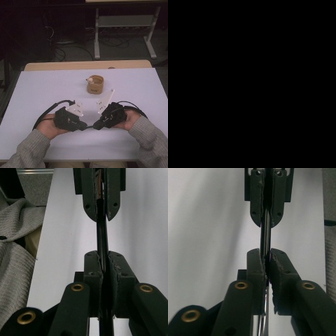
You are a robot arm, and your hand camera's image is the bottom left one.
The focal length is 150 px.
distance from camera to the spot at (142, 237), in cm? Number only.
19.9

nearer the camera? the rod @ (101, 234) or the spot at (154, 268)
rod @ (101, 234)

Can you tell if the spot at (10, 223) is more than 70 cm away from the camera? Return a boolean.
false

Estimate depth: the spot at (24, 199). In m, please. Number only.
0.349

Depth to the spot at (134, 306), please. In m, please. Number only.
0.070

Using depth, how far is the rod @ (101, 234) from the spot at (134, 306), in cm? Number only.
4.6

